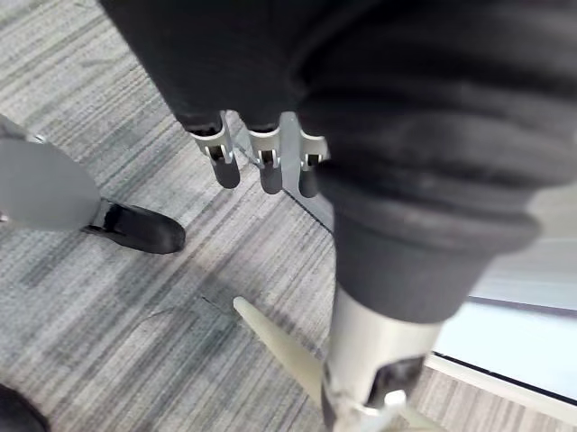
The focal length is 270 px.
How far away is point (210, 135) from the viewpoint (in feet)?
0.429

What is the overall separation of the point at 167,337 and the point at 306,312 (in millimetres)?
271

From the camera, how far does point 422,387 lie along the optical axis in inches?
23.58

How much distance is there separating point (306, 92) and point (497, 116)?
3.6cm

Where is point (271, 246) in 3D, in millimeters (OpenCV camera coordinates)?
(-50, 45, 578)

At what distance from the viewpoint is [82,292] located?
1.536 ft

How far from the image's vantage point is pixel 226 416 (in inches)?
20.14

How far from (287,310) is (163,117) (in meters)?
0.473

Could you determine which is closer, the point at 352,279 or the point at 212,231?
the point at 352,279

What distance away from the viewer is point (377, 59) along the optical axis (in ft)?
0.149

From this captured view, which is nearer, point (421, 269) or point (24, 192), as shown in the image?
point (421, 269)

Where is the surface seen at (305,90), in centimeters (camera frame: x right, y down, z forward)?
(0.2, -3.0, 6.0)

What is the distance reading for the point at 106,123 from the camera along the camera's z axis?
52.3cm

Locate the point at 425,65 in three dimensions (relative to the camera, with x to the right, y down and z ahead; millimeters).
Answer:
(20, -25, 42)

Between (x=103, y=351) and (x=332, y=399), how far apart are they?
1.785ft

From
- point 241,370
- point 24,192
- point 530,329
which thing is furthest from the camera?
point 241,370

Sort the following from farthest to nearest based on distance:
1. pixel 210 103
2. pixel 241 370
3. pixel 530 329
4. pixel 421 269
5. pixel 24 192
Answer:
pixel 241 370, pixel 530 329, pixel 24 192, pixel 210 103, pixel 421 269

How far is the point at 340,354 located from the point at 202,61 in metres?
0.080

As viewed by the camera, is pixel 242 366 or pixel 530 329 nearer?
pixel 530 329

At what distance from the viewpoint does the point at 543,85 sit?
0.130ft

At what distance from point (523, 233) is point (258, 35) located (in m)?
0.067

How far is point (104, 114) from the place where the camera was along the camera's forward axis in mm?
525

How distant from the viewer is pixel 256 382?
1.744 feet
